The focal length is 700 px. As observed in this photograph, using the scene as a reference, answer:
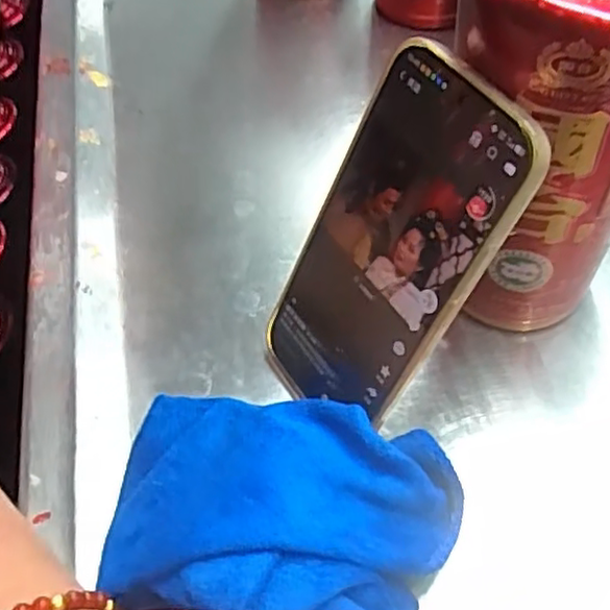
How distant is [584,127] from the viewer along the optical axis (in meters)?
0.223

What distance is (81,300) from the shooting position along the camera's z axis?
366 millimetres

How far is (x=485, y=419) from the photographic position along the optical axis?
1.024ft

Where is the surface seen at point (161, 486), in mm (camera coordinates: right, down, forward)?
(-56, 71, 281)

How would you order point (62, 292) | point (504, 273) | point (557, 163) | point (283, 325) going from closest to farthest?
point (557, 163), point (504, 273), point (283, 325), point (62, 292)

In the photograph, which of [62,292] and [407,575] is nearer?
[407,575]

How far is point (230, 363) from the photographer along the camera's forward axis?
1.117ft

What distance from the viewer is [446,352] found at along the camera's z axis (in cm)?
33.5

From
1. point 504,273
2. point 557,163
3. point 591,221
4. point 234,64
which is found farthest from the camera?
point 234,64

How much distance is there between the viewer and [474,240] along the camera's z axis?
23.6 centimetres

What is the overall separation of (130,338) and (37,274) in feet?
0.205

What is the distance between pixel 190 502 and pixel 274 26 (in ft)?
1.224

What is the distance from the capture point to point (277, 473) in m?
0.262

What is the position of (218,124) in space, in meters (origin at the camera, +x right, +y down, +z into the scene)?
(-0.053, -0.114, 0.450)

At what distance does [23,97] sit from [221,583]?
28.27 inches

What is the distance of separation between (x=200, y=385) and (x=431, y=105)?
0.171m

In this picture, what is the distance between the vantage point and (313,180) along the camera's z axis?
1.326ft

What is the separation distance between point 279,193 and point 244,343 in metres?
0.104

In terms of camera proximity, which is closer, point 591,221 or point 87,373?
point 591,221

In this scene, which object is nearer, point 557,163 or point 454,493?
point 557,163

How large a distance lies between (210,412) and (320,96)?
0.758 ft

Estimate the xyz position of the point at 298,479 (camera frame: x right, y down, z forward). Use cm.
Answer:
(-0.2, 6.5, 26.1)

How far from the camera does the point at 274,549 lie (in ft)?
0.787
